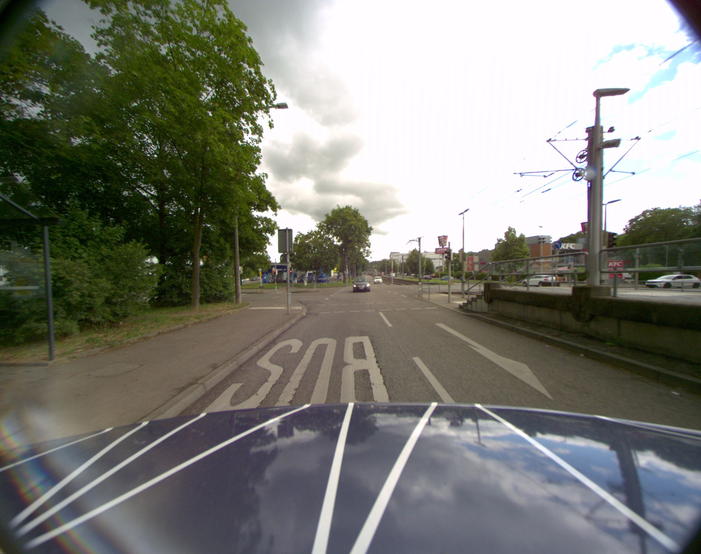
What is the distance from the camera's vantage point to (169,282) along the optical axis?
39.1 ft

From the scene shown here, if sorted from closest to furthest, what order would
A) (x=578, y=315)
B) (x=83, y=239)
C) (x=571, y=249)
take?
(x=578, y=315)
(x=83, y=239)
(x=571, y=249)

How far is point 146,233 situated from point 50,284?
13210mm

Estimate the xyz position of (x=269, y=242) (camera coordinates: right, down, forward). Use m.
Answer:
(-6.38, -2.90, 19.07)

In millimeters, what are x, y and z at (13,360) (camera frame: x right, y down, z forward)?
(-6262, 1495, 4551)

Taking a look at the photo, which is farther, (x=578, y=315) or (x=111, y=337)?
(x=111, y=337)

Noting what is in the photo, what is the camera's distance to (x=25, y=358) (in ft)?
15.2

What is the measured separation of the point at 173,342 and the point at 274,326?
8.98 ft

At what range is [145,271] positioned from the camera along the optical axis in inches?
279

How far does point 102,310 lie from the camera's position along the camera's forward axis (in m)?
6.36

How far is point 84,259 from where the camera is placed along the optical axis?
654cm

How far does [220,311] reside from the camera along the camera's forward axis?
1155 centimetres

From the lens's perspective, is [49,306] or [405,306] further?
[405,306]

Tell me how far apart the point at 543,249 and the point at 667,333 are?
57348mm

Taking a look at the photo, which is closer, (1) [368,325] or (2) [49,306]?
(2) [49,306]

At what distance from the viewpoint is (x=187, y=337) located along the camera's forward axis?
6660 millimetres

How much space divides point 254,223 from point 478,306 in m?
13.4

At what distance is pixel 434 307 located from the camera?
464 inches

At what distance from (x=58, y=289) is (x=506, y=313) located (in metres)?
11.2

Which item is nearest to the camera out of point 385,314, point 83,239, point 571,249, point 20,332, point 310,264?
point 20,332

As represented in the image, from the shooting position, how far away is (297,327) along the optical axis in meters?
8.73

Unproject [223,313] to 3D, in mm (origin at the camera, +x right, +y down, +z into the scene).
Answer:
(-5708, 1516, 10930)

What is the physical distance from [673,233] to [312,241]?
9334 centimetres
